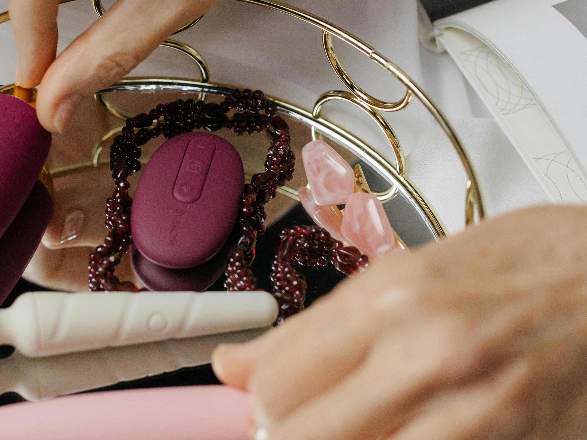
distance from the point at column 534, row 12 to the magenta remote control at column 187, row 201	18 centimeters
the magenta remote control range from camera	56 centimeters
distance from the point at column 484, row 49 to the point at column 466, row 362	22 centimeters
